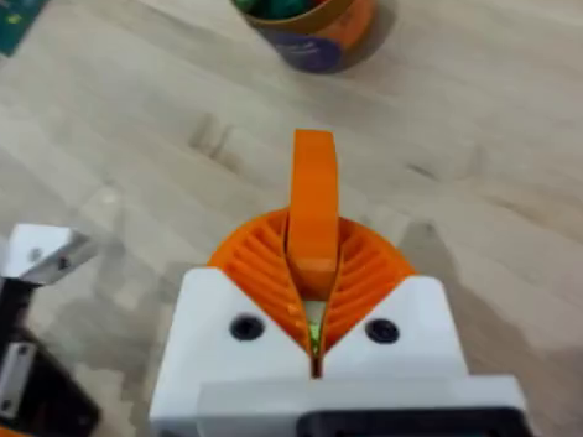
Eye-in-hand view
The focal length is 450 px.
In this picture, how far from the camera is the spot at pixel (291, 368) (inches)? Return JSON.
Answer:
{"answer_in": 4.1}
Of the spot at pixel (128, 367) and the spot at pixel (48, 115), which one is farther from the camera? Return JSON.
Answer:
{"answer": "spot at pixel (48, 115)"}
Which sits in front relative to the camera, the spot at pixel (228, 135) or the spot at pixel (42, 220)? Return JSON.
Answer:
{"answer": "spot at pixel (228, 135)"}
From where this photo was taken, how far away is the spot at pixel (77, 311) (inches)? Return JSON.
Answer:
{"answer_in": 20.8}
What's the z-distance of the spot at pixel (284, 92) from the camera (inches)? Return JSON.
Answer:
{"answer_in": 19.4}
